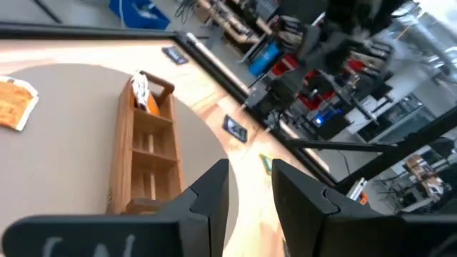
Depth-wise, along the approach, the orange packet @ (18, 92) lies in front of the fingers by one hundred eighty millimetres.
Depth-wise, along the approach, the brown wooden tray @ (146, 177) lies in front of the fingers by one hundred seventy-five millimetres.
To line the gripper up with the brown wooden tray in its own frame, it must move one hundred eleven millimetres down.
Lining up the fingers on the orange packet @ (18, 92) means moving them two hundred sixty-nine millimetres left and four millimetres up.
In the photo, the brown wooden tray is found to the left of the gripper.
